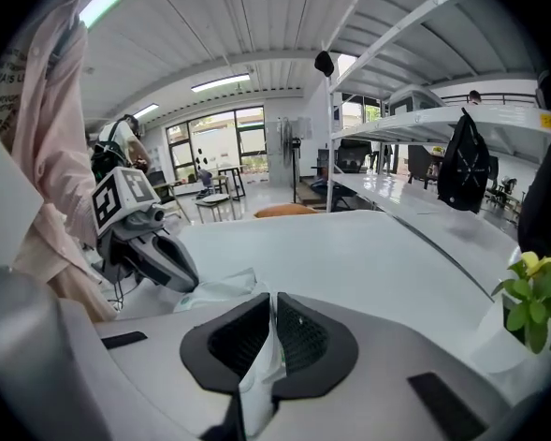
- Distance of the spot at pixel x=183, y=256 relative to the spot at pixel x=175, y=284 (m)? Return JSON.
- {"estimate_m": 0.051}
- Let me check the distance from the spot at pixel x=293, y=286 to the spot at pixel x=326, y=255. Give it in m. Return JSON.
- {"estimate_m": 0.100}
- farther from camera: the spot at pixel x=326, y=255 than the spot at pixel x=355, y=271? Return JSON.
- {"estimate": true}
- Can you measure the spot at pixel x=355, y=271 to the spot at pixel x=357, y=120 (m)? Return JSON.
- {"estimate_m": 4.912}
- Looking at this photo, what's the depth of the spot at pixel x=357, y=120 (m)? Return JSON.
- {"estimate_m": 3.331}
- Let me know the depth of the spot at pixel x=175, y=284. Give it in m. Return JSON.
- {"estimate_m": 0.149}
